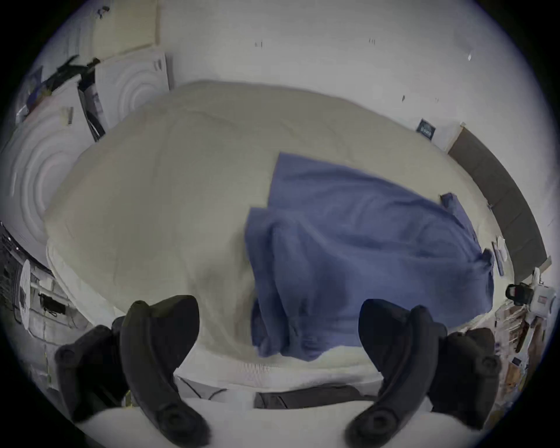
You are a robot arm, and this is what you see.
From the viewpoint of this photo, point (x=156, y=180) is 23 centimeters away.
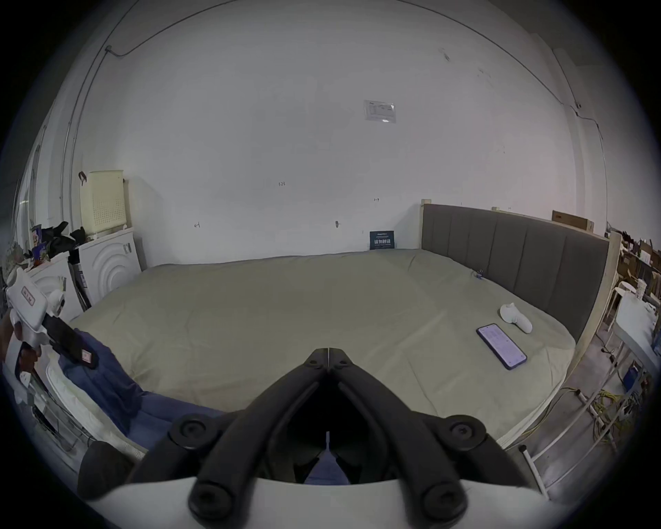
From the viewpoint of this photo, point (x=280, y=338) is 47 centimeters away.
